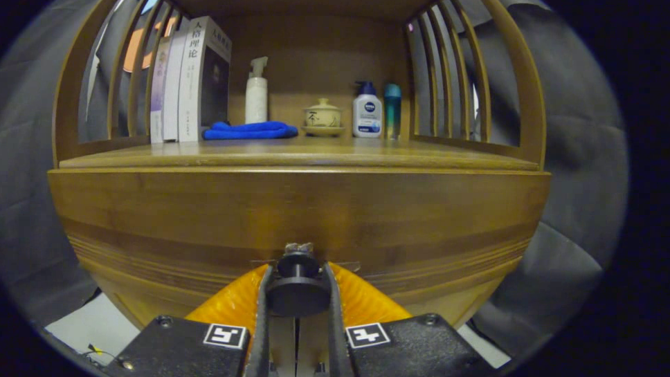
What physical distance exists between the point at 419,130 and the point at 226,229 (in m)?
0.463

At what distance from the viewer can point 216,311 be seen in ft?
0.248

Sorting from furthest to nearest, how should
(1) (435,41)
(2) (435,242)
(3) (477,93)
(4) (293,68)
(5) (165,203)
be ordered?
1. (4) (293,68)
2. (1) (435,41)
3. (3) (477,93)
4. (2) (435,242)
5. (5) (165,203)

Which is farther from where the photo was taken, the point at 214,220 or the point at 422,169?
the point at 422,169

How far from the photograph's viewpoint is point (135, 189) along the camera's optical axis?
0.375 feet

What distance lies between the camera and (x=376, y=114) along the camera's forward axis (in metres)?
0.440

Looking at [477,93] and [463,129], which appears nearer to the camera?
[477,93]

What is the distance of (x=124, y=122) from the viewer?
0.202 m

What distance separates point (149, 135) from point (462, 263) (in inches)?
18.99

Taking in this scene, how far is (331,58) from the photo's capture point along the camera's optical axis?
41.9cm

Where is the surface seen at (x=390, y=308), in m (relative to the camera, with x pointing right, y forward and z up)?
(0.028, 0.087, -0.064)

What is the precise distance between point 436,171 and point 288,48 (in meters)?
0.459

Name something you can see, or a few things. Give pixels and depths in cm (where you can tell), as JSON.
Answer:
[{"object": "small lidded cup", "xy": [324, 115], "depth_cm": 38.5}, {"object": "knob", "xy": [297, 283], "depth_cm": 10.3}, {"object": "countertop", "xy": [296, 155]}, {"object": "teal tube", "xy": [392, 108], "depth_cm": 46.1}, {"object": "blue cloth", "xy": [250, 130], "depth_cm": 31.5}, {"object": "white pump bottle", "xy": [257, 94], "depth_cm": 38.4}]

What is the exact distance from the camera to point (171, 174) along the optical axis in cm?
11.8

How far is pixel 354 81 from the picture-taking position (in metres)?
0.444

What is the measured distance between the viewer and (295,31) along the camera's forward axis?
0.384m

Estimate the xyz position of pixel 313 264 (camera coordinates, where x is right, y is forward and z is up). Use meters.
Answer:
(-0.012, 0.125, -0.052)

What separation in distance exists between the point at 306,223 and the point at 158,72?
37.8 centimetres
